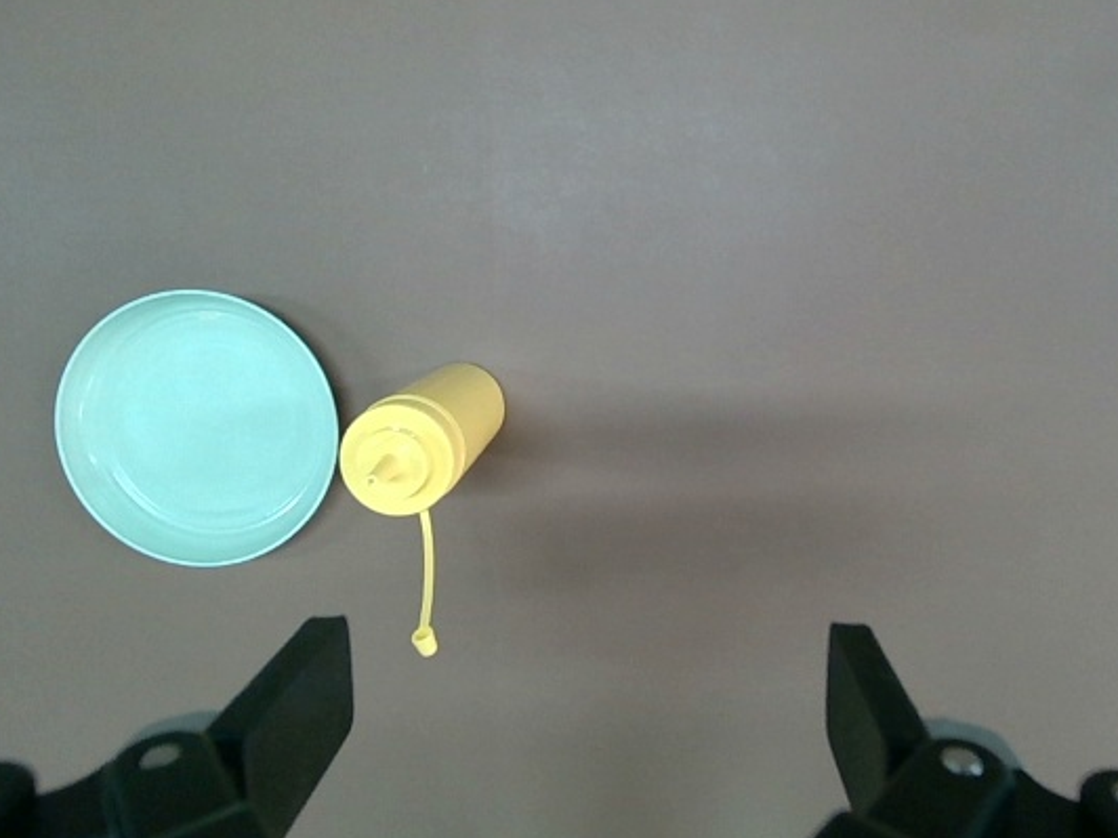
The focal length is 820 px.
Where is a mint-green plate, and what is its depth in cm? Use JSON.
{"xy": [194, 402], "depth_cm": 58.3}
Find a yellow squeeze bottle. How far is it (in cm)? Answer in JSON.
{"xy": [415, 440], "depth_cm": 42.1}
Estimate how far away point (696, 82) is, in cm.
57.2
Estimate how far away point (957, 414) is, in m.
0.597
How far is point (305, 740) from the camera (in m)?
0.131
